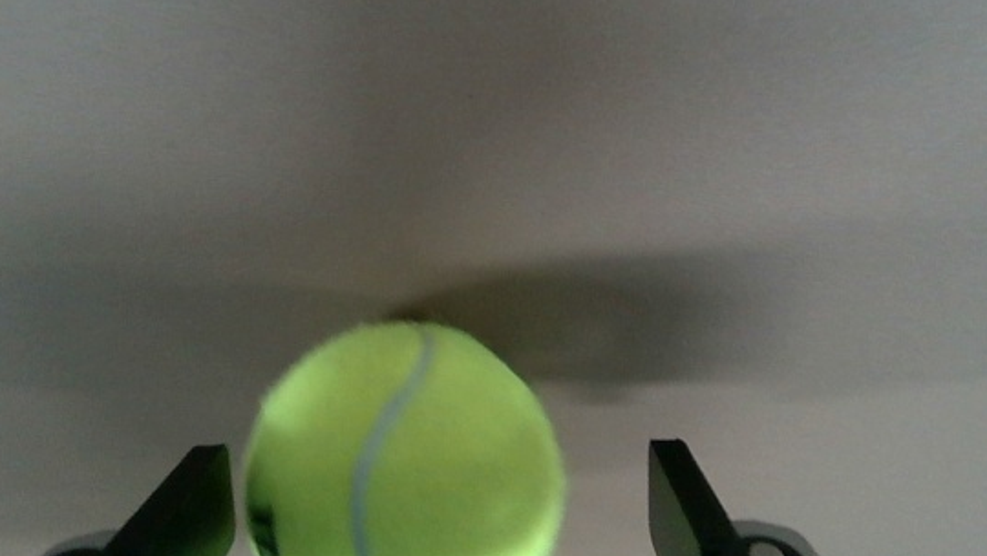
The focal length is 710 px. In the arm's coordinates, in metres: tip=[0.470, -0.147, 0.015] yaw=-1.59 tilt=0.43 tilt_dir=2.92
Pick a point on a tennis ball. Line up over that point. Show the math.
Tennis ball: pixel (404, 480)
Going straight down, the gripper lands at: (453, 392)
Error right in the picture ≈ -0.001 m
Error up in the picture ≈ 0.025 m, ignoring height (the point only appears below the landing spot because of the viewpoint)
Picture right, in the arm's axes = (cos(yaw), sin(yaw)) = (cos(-1.59), sin(-1.59)) = (-0.019, -1.000)
Picture up, in the arm's axes = (-sin(yaw), cos(yaw)) = (1.000, -0.019)
Move = error right · picture right + error up · picture up = -0.001 · (-0.019, -1.000) + 0.025 · (1.000, -0.019) = (0.025, 0.001) m
Goal = tip + move = (0.470, -0.147) + (0.025, 0.001) = (0.495, -0.146) m
Distance to move = √(0.025² + 0.001²) = 0.025 m
Lined up already (within 0.02 m)? 0.025 ≥ 0.02, so no
